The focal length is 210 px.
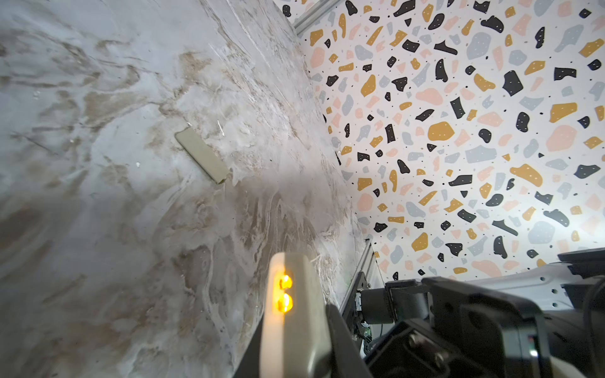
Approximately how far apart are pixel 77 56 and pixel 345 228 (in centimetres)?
51.9

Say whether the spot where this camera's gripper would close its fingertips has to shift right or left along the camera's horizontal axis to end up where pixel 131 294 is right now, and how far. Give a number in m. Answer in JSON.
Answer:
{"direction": "left", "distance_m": 0.107}

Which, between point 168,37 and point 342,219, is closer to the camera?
point 168,37

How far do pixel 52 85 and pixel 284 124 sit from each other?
313 mm

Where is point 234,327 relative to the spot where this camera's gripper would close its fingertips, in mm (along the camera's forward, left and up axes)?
(100, 58, -59)

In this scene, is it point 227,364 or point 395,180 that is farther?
point 395,180

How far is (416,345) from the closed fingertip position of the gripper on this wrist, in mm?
90

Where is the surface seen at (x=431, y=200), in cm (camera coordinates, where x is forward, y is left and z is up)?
(66.2, -41.7, -0.5)

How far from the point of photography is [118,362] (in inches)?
4.85

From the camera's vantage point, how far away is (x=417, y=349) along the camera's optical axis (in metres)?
0.130

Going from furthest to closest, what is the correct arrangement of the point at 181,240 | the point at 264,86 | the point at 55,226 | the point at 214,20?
the point at 264,86, the point at 214,20, the point at 181,240, the point at 55,226

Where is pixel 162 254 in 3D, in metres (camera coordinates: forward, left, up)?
(0.159, 0.102, -0.039)

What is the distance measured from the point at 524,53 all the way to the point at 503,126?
16.6cm

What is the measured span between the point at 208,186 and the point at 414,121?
2.166ft

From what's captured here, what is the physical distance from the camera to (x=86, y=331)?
0.380 feet

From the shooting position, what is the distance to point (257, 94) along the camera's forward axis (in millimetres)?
353

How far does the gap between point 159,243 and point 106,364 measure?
0.069 metres

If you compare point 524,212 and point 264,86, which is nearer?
point 264,86

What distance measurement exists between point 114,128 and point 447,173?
29.78 inches

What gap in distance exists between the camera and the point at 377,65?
2.187 ft

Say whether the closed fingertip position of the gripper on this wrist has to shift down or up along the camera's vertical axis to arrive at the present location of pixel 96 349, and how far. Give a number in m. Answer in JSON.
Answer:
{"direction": "down", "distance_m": 0.027}

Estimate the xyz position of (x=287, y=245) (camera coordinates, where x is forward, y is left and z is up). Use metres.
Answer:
(0.302, 0.016, -0.063)

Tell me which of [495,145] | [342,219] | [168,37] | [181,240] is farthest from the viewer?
[495,145]

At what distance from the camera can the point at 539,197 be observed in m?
0.567

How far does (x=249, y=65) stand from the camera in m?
0.357

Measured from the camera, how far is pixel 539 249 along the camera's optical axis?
0.578 m

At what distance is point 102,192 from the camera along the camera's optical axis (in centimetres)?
13.9
